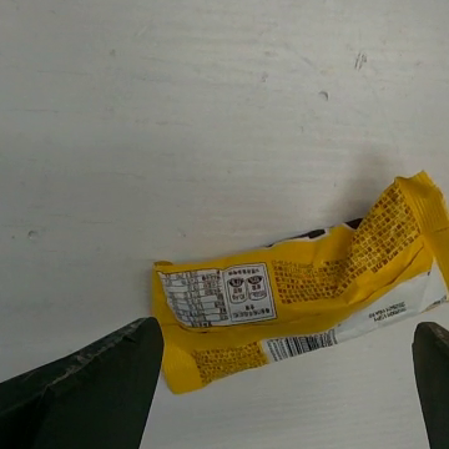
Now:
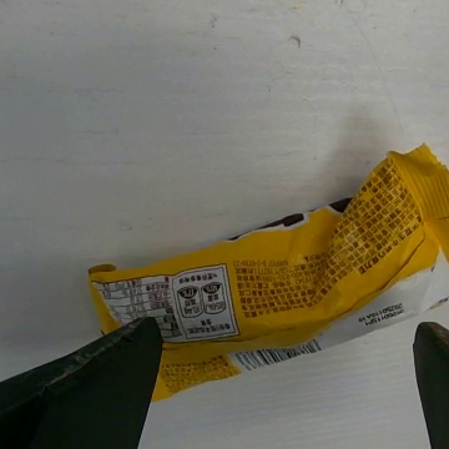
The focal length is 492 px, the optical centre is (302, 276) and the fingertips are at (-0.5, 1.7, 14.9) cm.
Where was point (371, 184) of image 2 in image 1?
[382, 202]
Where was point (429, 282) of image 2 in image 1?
[426, 285]
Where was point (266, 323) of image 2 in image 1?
[298, 309]
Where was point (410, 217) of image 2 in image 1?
[412, 228]
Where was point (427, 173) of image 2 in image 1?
[424, 195]
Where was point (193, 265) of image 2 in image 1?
[240, 262]
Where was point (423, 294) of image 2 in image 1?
[421, 295]
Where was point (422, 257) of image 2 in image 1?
[420, 262]
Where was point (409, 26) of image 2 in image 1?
[408, 89]
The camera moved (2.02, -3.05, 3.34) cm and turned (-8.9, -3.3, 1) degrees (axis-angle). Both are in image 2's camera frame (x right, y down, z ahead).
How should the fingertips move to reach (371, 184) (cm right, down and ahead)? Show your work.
Same point in image 1: (382, 202)
Lens distortion: small
With the camera's turn undone = (382, 202) rotated by (8.9, 3.3, -1) degrees = (413, 118)
Disparity in y = 118 − 184 = -66 px
Pixels from centre = 118 − 276 = -158 px
Depth = (focal length × move down − pixels from centre × move ahead) ÷ disparity = (492 × (-3.05) − (-158) × 3.34) ÷ (-66) = (-1500.6 − (-527.72)) ÷ (-66) = -972.88 ÷ (-66) = 14.7 cm
Right of the camera = (x − centre x) × depth ÷ focal length = (371 − 302) × 14.7 ÷ 492 = 2.1 cm
Down from the camera = (y − centre y) × depth ÷ focal length = (184 − 276) × 14.7 ÷ 492 = -2.7 cm
Offset = (right, down, depth) − fingertips = (2.1, -2.7, 14.7) − (-0.5, 1.7, 14.9) = (2.6, -4.4, -0.2) cm
Between the fingers? no
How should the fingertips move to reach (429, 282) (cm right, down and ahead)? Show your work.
Same point in image 1: (426, 285)
Lens distortion: small
With the camera's turn undone = (426, 285) rotated by (8.9, 3.3, -1) degrees = (458, 205)
Disparity in y = 205 − 282 = -77 px
Pixels from centre = 205 − 276 = -71 px
Depth = (focal length × move down − pixels from centre × move ahead) ÷ disparity = (492 × (-3.05) − (-71) × 3.34) ÷ (-77) = (-1500.6 − (-237.14)) ÷ (-77) = -1263.46 ÷ (-77) = 16.4 cm
Right of the camera = (x − centre x) × depth ÷ focal length = (429 − 302) × 16.4 ÷ 492 = 4.2 cm
Down from the camera = (y − centre y) × depth ÷ focal length = (282 − 276) × 16.4 ÷ 492 = 0.2 cm
Offset = (right, down, depth) − fingertips = (4.2, 0.2, 16.4) − (-0.5, 1.7, 14.9) = (4.7, -1.5, 1.5) cm
Between the fingers? no
